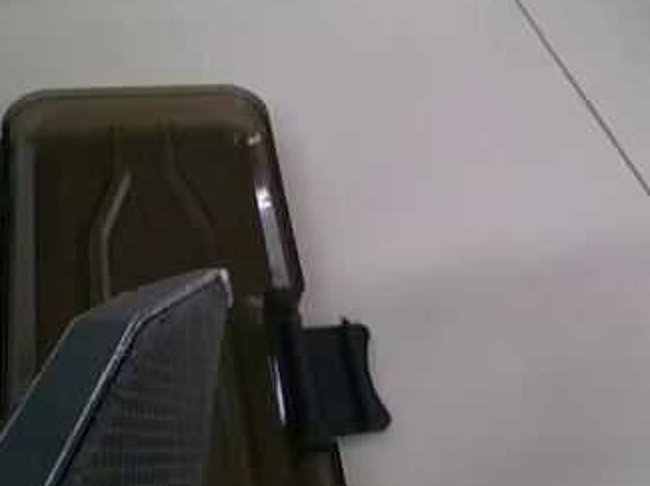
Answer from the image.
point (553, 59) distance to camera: 36.1 cm
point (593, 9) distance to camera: 38.9 cm
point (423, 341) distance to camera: 25.2 cm
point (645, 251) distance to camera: 29.7 cm
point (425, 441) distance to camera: 23.2 cm
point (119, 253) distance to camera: 24.1 cm
